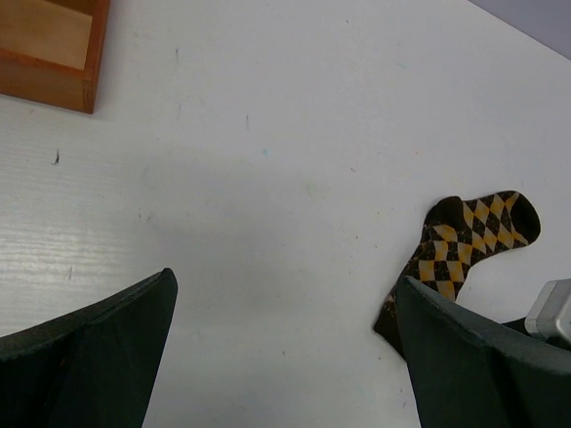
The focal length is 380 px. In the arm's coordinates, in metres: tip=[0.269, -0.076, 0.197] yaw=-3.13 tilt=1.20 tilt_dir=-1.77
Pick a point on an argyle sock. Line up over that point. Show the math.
Argyle sock: at (465, 232)
Going straight down, the gripper lands at: (181, 311)
Gap right in the image ≈ 0.327 m
Gap up in the image ≈ 0.110 m
Image right, in the arm's axes = (cos(yaw), sin(yaw)) = (cos(-3.13), sin(-3.13)) = (-1.000, -0.012)
Image up, in the arm's axes = (-sin(yaw), cos(yaw)) = (0.012, -1.000)
Move = gap right × image right + gap up × image up = 0.327 × (-1.000, -0.012) + 0.110 × (0.012, -1.000) = (-0.326, -0.114) m
Target = tip + move = (0.269, -0.076) + (-0.326, -0.114) = (-0.057, -0.190) m
Length of the move = √((-0.326)² + (-0.114)²) = 0.345 m
Lined up already (within 0.02 m)? 0.345 ≥ 0.02, so no
